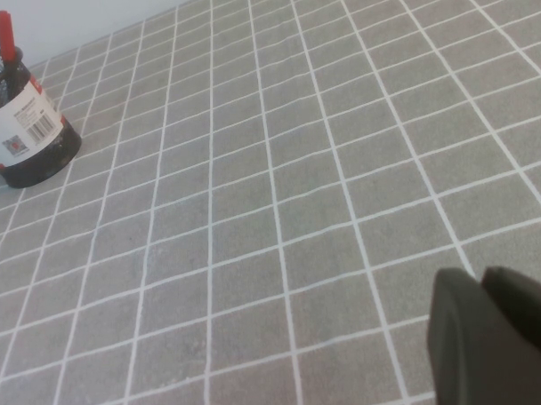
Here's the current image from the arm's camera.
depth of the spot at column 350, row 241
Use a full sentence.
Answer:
The spot at column 350, row 241 is at a depth of 31.2 centimeters.
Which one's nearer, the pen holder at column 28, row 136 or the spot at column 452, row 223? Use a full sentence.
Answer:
Comparing the pen holder at column 28, row 136 and the spot at column 452, row 223, the smaller distance from the camera belongs to the spot at column 452, row 223.
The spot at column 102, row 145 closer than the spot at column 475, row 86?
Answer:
No.
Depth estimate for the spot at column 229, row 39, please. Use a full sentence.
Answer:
The estimated depth of the spot at column 229, row 39 from the camera is 57.9 centimeters.
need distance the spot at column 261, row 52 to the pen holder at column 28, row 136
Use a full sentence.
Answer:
The segment joining the spot at column 261, row 52 and the pen holder at column 28, row 136 has a length of 22.8 centimeters.
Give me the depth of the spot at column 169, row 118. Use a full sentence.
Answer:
The spot at column 169, row 118 has a depth from the camera of 50.4 centimeters.
